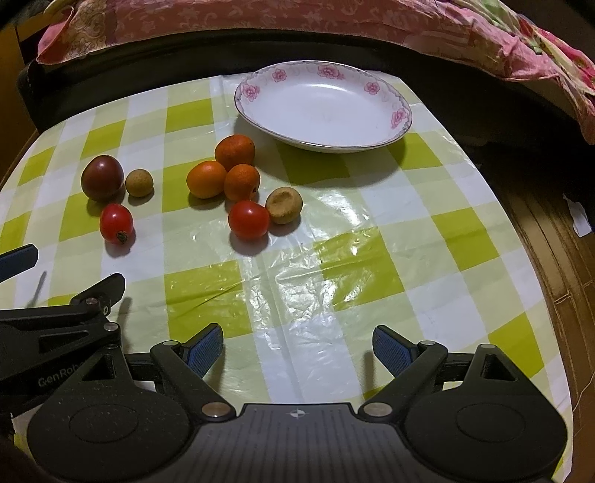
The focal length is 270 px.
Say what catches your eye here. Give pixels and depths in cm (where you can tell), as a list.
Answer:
- table (335, 297): 18.4 cm
- flowered white plate (260, 115)

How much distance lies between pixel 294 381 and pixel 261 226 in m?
0.10

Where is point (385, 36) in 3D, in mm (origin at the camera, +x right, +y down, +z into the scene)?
(126, -325, 283)

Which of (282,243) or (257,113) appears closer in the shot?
(282,243)

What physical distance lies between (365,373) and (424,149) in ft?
0.78

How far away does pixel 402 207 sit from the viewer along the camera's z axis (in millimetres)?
224

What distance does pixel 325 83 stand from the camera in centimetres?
28.8

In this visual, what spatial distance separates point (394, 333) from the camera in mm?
123

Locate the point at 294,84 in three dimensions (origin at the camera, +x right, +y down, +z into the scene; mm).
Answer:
(-4, -215, 283)

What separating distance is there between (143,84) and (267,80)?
0.18m

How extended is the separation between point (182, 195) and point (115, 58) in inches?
10.73

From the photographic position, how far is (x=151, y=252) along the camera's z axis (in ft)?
0.61

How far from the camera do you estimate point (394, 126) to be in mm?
246

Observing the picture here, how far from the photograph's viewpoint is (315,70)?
0.28 m

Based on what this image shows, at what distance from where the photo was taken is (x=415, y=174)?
24.4 centimetres

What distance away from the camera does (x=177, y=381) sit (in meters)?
0.07

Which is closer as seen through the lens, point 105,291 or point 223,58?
point 105,291
